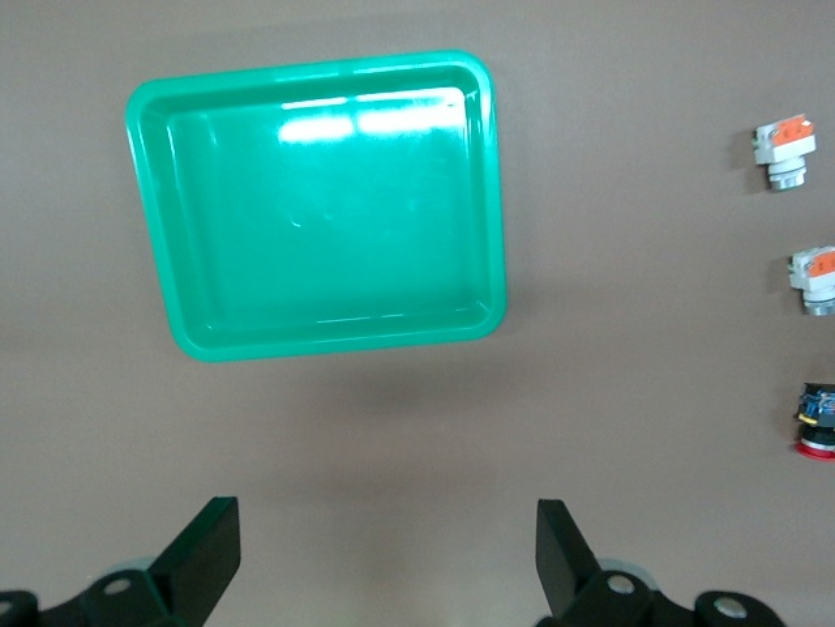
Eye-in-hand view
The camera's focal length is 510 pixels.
Input: Any idea how wide the green tray is?
Output: Maybe 32.9 centimetres.
Input: Find the depth of the green tray.
Output: Depth: 49.1 centimetres.
